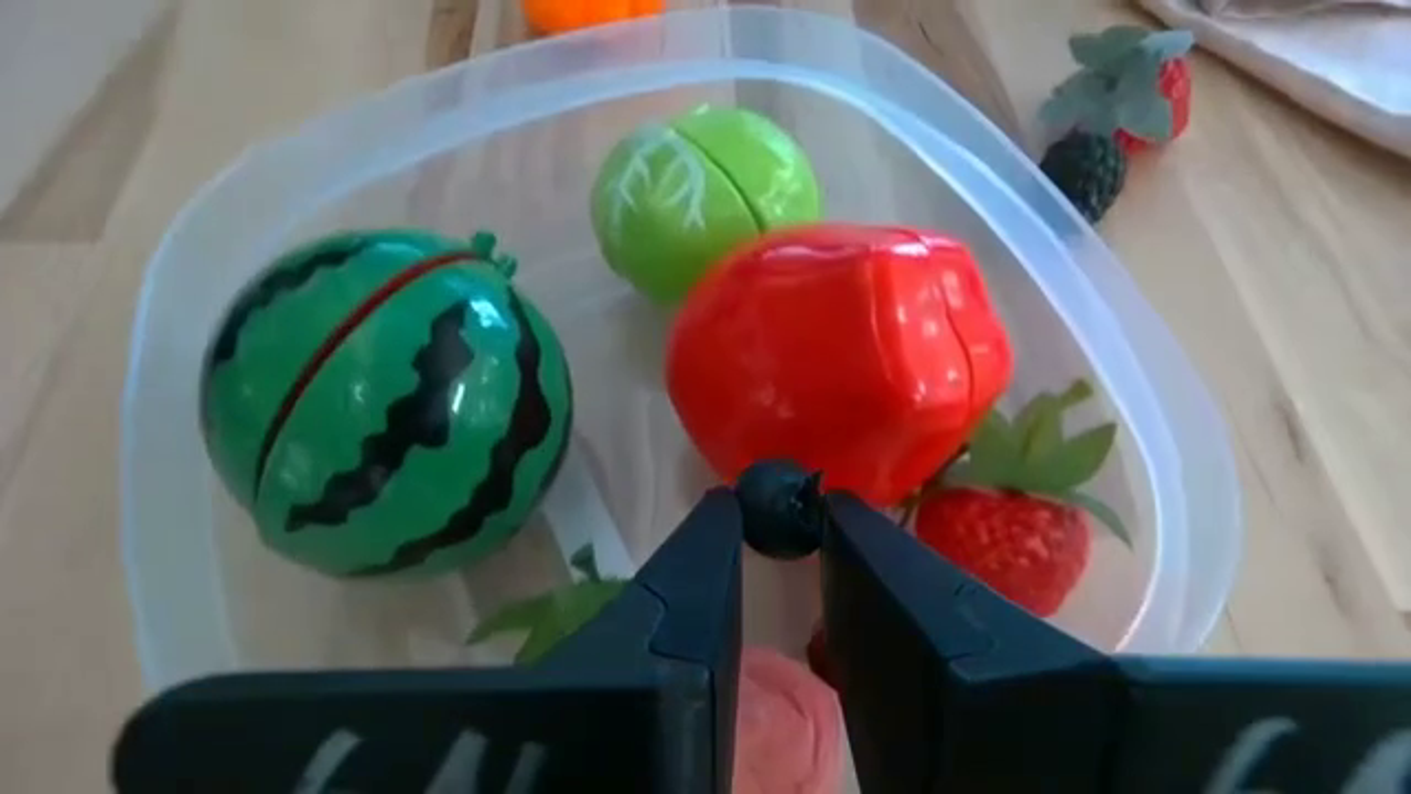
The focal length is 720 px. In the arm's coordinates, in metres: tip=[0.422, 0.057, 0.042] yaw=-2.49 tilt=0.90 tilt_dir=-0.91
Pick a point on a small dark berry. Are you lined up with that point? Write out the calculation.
Small dark berry: at (777, 506)
Going straight down, the gripper lands at: (790, 523)
Gap right in the image ~ -0.003 m
Gap up in the image ~ 0.001 m
Image right, in the arm's axes = (cos(yaw), sin(yaw)) = (cos(-2.49), sin(-2.49)) = (-0.795, -0.606)
Image up, in the arm's axes = (-sin(yaw), cos(yaw)) = (0.606, -0.795)
Move = gap right * image right + gap up * image up = -0.003 * (-0.795, -0.606) + 0.001 * (0.606, -0.795) = (0.003, 0.001) m
Goal = tip + move = (0.422, 0.057) + (0.003, 0.001) = (0.425, 0.058) m
Distance to move = sqrt(0.003**2 + 0.001**2) = 0.003 m
Lined up (within 0.02 m)? 0.003 < 0.02, so yes
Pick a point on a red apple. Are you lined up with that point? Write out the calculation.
Red apple: at (838, 362)
Going straight down, the gripper lands at: (790, 523)
Gap right in the image ~ 0.008 m
Gap up in the image ~ 0.022 m
Image right, in the arm's axes = (cos(yaw), sin(yaw)) = (cos(-2.49), sin(-2.49)) = (-0.795, -0.606)
Image up, in the arm's axes = (-sin(yaw), cos(yaw)) = (0.606, -0.795)
Move = gap right * image right + gap up * image up = 0.008 * (-0.795, -0.606) + 0.022 * (0.606, -0.795) = (0.007, -0.022) m
Goal = tip + move = (0.422, 0.057) + (0.007, -0.022) = (0.429, 0.035) m
Distance to move = sqrt(0.007**2 + (-0.022)**2) = 0.023 m
Lined up (within 0.02 m)? 0.023 >= 0.02, so no
